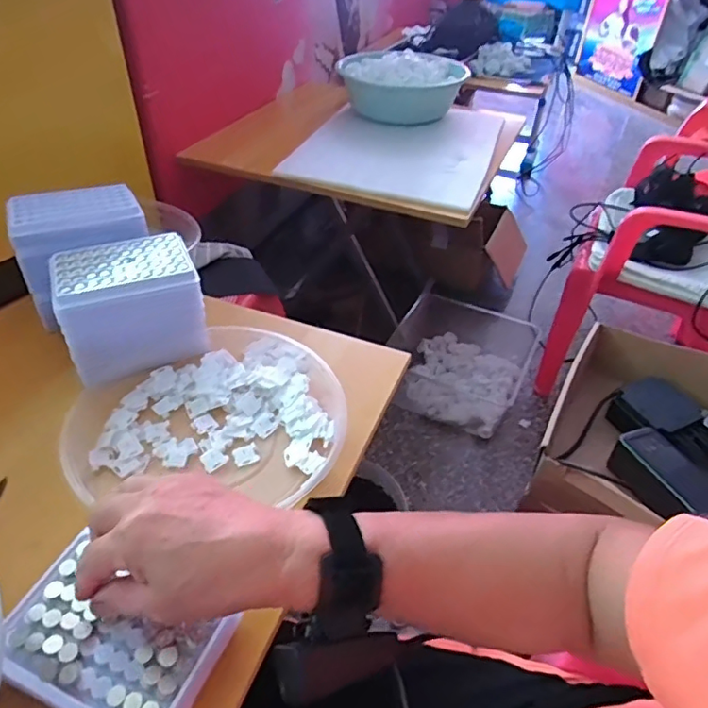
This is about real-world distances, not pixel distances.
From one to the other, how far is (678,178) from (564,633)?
3.856ft

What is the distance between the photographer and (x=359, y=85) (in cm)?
124.0

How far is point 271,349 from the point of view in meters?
0.631

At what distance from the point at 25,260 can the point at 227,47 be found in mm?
874

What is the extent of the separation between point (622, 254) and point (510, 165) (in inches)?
47.49

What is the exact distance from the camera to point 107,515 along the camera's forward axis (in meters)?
0.354

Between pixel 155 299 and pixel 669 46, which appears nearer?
pixel 155 299

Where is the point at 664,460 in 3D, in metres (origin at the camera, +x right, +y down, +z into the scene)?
(0.353, 0.121, 0.628)

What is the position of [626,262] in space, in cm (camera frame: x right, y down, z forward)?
(56.5, -18.9, 114.3)

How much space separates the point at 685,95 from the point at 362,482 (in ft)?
7.275

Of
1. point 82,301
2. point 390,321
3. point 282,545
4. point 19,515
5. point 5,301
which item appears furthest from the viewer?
point 390,321

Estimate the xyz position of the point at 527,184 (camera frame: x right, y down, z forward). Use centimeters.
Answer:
(64.9, -63.4, 206.3)

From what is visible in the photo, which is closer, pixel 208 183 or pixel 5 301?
pixel 5 301

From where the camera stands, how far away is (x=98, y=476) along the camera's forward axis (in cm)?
50.0

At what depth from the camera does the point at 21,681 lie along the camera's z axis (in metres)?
0.350

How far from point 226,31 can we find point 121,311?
93.0 centimetres

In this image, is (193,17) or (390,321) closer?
(193,17)

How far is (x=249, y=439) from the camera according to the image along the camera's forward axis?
1.764ft

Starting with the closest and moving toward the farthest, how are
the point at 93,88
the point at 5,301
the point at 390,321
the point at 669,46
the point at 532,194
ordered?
1. the point at 5,301
2. the point at 93,88
3. the point at 390,321
4. the point at 532,194
5. the point at 669,46

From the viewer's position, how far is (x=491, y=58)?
5.412 ft

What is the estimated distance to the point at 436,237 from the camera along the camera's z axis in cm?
155.8

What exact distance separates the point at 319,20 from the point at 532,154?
105.9 centimetres

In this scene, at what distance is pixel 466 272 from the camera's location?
1597 millimetres
